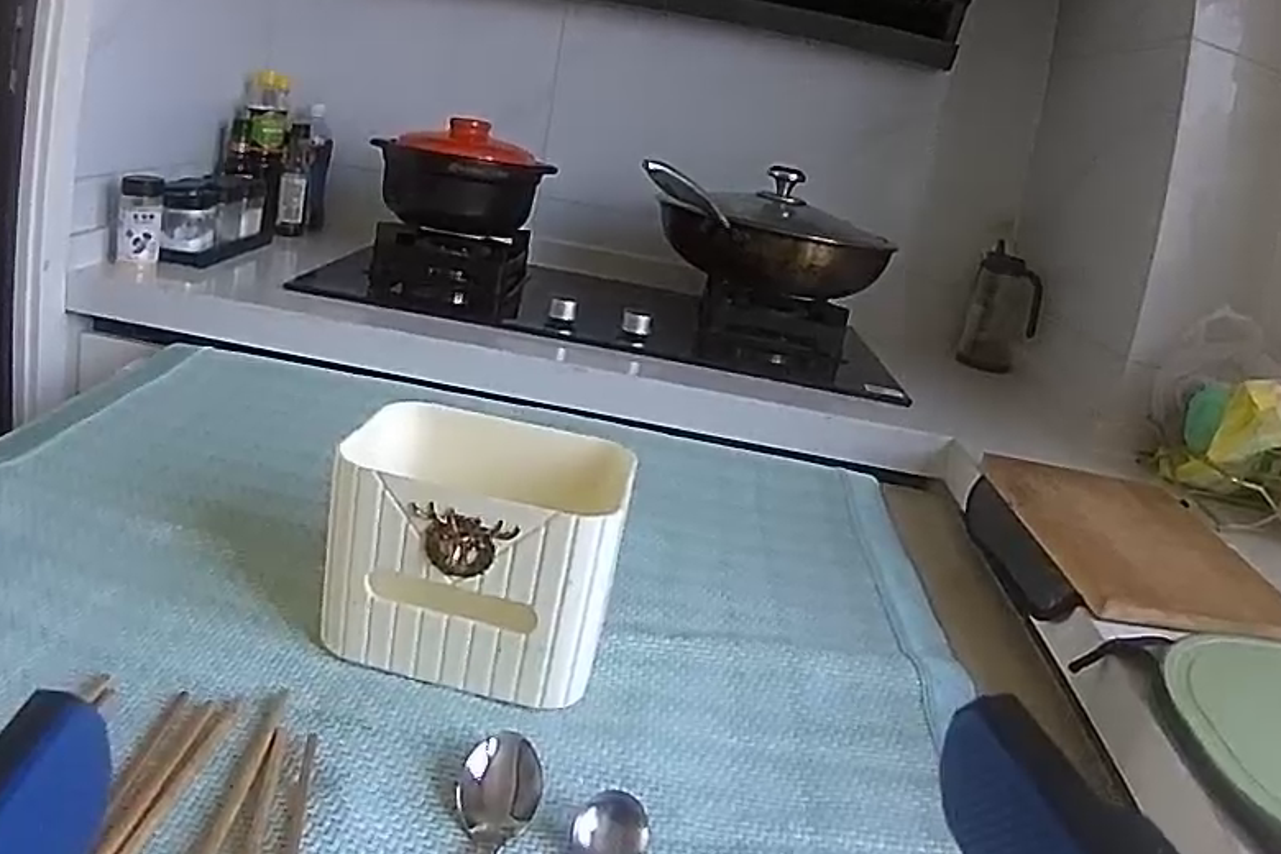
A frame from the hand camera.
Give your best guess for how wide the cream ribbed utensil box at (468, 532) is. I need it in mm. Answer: About 158 mm.
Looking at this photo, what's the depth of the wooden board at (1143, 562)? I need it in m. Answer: About 0.679 m.
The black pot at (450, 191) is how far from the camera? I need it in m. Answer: About 1.275 m.
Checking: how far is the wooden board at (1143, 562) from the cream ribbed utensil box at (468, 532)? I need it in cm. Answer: About 54.1 cm.
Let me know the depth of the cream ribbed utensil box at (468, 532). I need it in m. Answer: About 0.532 m.
